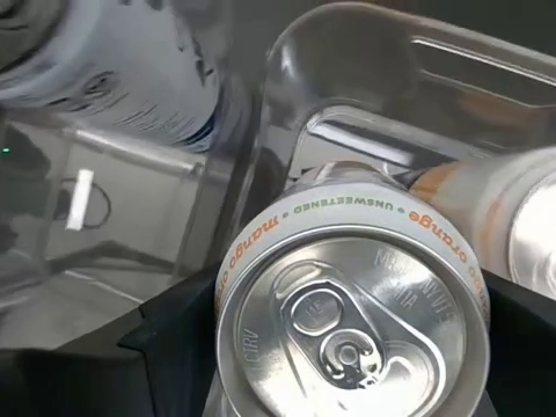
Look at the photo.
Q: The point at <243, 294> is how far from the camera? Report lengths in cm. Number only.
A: 8.4
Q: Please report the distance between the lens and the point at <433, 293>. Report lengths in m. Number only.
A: 0.078
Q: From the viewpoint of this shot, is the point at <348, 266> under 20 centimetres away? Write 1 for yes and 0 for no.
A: 1
